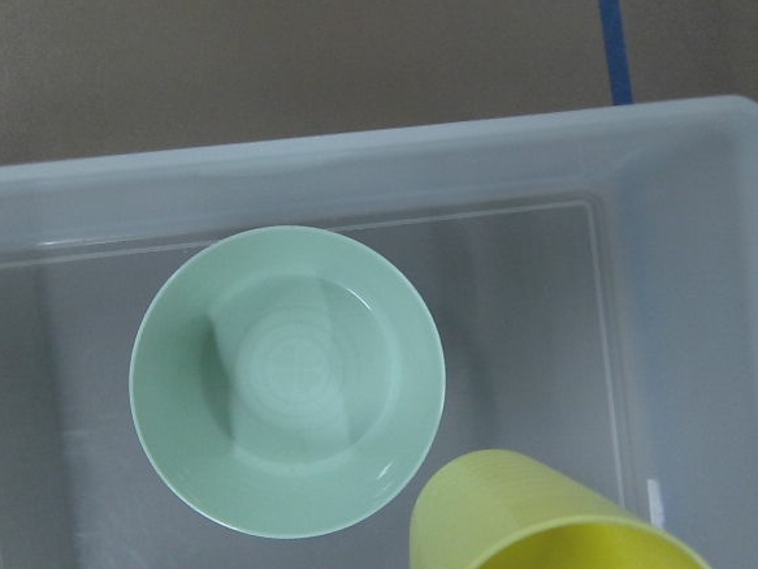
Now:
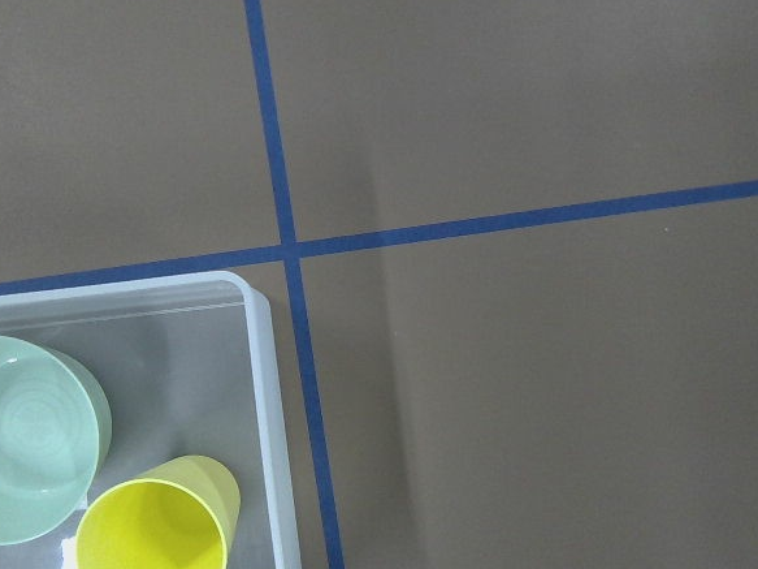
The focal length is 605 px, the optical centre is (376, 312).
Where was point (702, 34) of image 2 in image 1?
out of view
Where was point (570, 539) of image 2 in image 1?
out of view
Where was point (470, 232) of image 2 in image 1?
out of view
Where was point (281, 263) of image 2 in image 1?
hidden
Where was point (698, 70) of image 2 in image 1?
out of view
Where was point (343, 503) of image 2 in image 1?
hidden
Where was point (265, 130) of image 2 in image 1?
out of view
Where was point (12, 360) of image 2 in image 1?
[267, 279]
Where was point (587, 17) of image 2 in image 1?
out of view
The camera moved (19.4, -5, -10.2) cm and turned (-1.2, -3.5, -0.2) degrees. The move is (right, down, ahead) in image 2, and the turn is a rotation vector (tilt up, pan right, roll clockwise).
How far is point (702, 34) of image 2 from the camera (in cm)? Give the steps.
In image 1: out of view, so can't triangulate
Depth ≈ 37.8 cm
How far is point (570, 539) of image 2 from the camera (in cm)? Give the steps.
In image 1: out of view, so can't triangulate
Depth ≈ 38.4 cm
